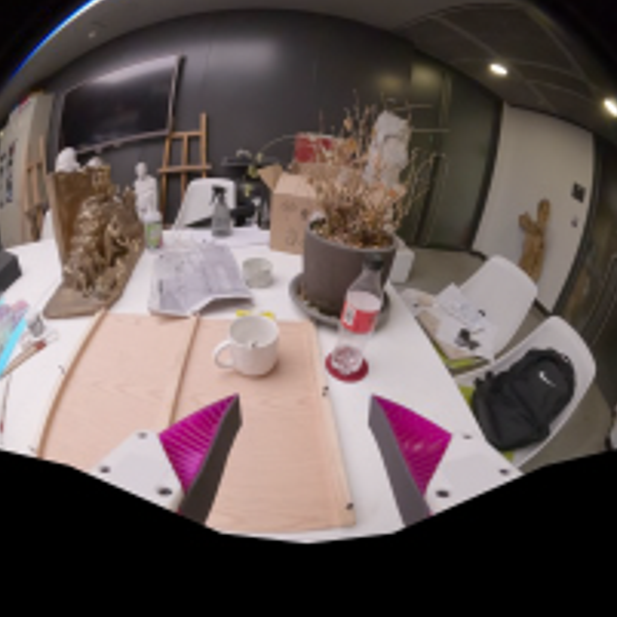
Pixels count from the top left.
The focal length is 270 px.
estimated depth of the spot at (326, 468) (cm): 35
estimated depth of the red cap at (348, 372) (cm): 52
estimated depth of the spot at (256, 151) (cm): 216
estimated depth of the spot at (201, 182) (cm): 169
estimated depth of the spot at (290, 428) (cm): 41
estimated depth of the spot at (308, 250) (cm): 60
